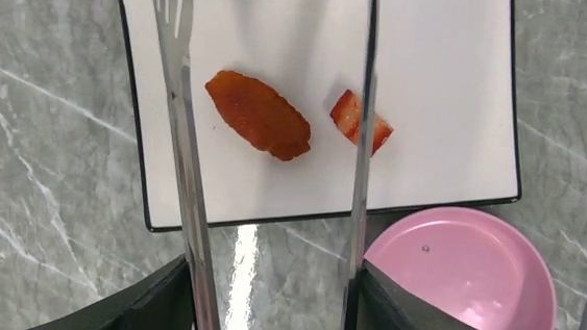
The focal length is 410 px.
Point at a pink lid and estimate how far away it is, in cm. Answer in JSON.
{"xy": [469, 281], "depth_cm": 25.1}
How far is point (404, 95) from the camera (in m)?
0.230
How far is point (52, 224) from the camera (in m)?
0.270
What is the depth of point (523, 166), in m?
0.246
